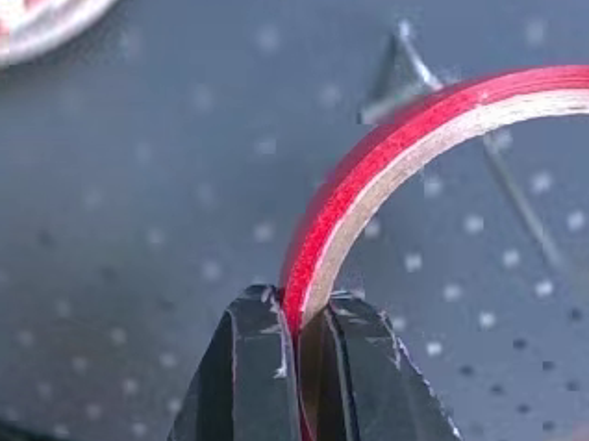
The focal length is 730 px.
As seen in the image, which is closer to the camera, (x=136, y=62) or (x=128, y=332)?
(x=136, y=62)

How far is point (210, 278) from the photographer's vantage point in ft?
0.839

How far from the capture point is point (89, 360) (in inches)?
10.94

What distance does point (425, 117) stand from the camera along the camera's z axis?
0.378ft

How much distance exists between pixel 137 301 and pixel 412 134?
0.546 feet

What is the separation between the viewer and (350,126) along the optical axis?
220 millimetres

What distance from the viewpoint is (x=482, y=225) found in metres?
0.256

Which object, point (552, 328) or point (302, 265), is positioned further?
point (552, 328)

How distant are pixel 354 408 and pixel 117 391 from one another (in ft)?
0.732

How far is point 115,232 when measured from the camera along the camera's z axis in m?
0.236

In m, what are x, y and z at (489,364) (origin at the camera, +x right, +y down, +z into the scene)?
(0.081, 0.060, 0.312)

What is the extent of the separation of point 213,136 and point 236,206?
28mm

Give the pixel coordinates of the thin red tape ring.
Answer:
[573,321]

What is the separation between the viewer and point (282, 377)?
0.315 ft

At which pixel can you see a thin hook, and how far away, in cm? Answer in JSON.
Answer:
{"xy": [521, 204], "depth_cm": 25.1}

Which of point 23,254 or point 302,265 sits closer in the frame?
point 302,265

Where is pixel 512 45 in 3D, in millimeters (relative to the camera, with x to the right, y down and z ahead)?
(59, -48, 210)

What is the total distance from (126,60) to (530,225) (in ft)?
0.482

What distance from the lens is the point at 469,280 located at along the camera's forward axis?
0.900 feet
